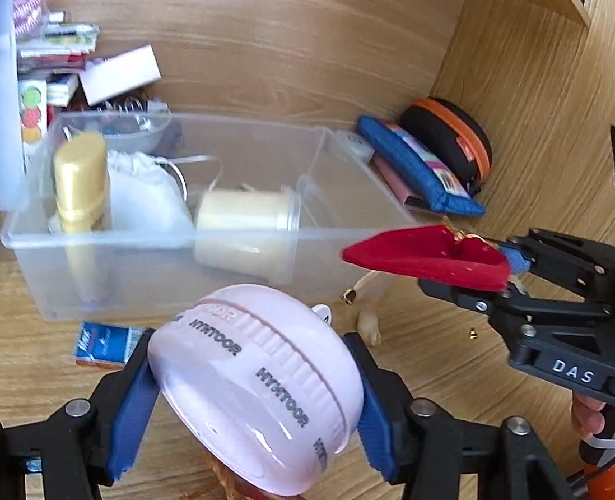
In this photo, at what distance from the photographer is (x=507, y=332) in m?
0.135

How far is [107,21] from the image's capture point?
0.829 feet

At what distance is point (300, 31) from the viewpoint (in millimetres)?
366

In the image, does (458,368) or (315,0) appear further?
(315,0)

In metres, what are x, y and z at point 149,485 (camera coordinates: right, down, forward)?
(-0.073, 0.117, 0.128)

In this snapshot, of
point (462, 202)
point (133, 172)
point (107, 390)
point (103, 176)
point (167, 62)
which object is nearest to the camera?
point (107, 390)

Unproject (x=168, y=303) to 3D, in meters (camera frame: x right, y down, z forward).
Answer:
(-0.085, 0.033, 0.198)

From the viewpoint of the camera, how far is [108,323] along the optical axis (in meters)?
0.185

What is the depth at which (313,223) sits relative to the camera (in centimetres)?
33.9

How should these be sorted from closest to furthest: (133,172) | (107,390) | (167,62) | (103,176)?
(107,390) → (103,176) → (133,172) → (167,62)

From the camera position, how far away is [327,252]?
0.700 ft

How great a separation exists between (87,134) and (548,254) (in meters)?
0.275

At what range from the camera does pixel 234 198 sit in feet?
0.731

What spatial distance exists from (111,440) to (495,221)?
1.688 ft

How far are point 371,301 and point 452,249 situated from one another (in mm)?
123

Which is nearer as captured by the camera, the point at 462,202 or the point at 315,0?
the point at 315,0

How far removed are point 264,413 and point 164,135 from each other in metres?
0.273

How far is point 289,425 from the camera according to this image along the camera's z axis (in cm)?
6.4

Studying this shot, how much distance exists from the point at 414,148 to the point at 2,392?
1.608 feet

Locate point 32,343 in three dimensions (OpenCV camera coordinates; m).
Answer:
(-0.162, 0.057, 0.151)

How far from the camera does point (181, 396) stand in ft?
0.263

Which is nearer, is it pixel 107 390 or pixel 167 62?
pixel 107 390

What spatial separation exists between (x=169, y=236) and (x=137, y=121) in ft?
0.525
